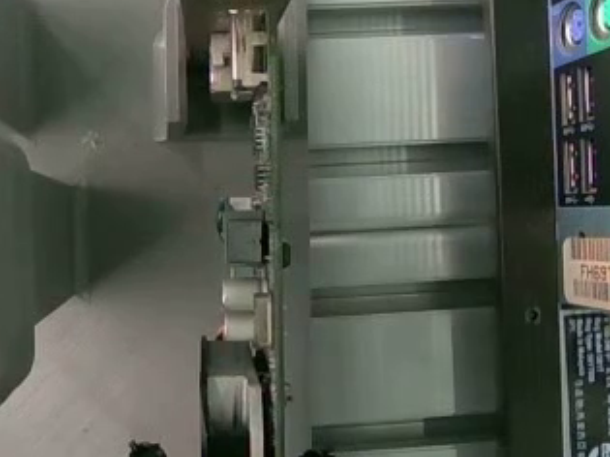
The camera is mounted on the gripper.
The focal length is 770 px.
What distance is the orange barcode label at pixel (609, 274) from the camera at? Measure in centimeters. Round it. Answer: 19 centimetres.
What distance is the spot at (208, 272) from the camera at? Measure in centimeters. Round it. Answer: 21 centimetres.
What distance is the spot at (463, 279) from the camera at? Measure in centimeters. Round it. Answer: 23 centimetres.
What distance is the spot at (432, 380) from the camera at? Measure in centimeters. Round it. Answer: 23 centimetres.
What distance is the spot at (335, 266) from the camera at? Measure in centimeters. Round it. Answer: 22 centimetres.
